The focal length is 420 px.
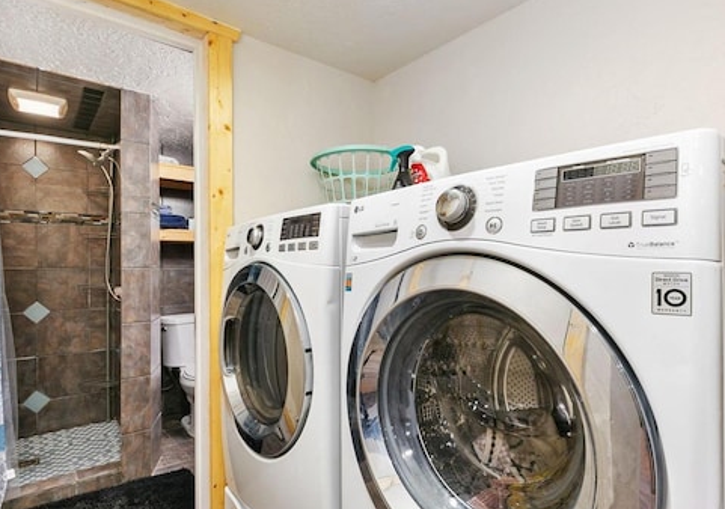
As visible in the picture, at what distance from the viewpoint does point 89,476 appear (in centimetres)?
219

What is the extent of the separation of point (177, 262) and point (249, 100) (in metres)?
1.85

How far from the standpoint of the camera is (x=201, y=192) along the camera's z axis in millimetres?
1635

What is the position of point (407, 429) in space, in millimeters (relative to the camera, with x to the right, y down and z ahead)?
(95, 376, 881)

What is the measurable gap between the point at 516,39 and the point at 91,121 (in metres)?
2.77

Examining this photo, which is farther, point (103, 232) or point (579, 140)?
point (103, 232)

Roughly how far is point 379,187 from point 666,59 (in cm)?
94

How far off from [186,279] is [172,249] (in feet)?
0.81

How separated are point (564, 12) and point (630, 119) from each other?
0.45 meters

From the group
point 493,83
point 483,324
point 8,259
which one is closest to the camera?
point 483,324

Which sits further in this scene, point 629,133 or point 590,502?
point 629,133

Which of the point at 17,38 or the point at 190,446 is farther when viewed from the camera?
the point at 190,446

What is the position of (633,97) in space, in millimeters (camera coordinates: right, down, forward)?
(792, -456, 1301)

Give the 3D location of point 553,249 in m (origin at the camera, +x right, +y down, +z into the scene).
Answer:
(0.28, -0.01, 0.64)

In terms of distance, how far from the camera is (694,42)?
1205mm

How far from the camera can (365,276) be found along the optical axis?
0.92 meters

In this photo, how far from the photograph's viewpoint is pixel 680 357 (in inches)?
20.9

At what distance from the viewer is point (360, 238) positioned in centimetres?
97

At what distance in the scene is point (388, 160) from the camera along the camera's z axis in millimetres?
1889

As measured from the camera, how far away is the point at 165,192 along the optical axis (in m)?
3.16

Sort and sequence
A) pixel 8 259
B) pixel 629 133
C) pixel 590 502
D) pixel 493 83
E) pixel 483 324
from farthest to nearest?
pixel 8 259, pixel 493 83, pixel 629 133, pixel 483 324, pixel 590 502

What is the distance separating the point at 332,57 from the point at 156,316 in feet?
5.78

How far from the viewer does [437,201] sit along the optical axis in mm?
793
